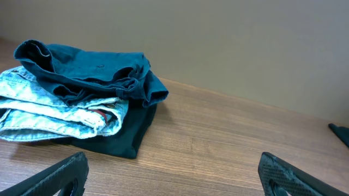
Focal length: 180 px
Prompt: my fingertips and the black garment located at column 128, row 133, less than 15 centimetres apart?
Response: No

